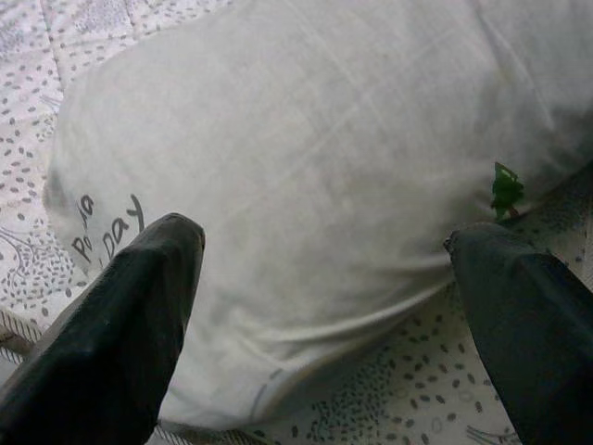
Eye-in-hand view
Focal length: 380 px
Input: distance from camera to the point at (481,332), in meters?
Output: 0.087 m
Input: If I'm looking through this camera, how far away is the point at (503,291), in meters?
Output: 0.078 m
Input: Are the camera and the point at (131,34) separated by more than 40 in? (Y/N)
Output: N
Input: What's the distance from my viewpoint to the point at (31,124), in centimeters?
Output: 41.6 cm
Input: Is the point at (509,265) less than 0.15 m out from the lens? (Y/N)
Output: Y
